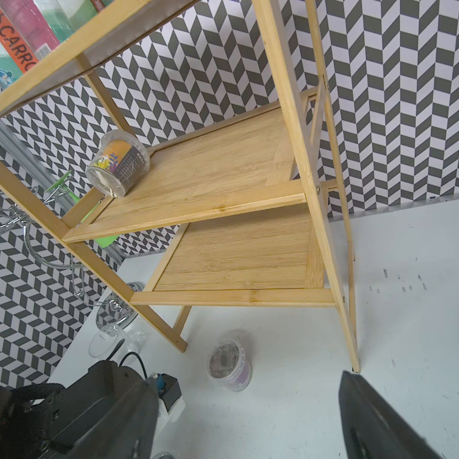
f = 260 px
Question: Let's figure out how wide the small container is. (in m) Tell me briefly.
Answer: Around 0.089 metres across.

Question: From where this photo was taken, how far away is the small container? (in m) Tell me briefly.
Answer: 0.353 metres, roughly.

